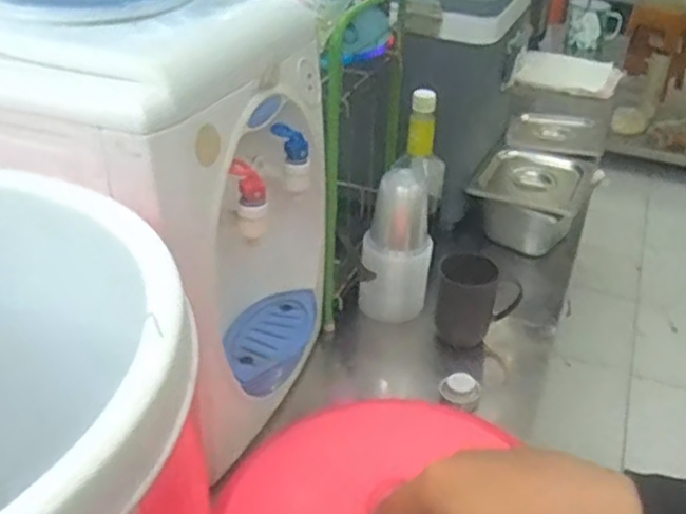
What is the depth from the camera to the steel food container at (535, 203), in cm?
117.5
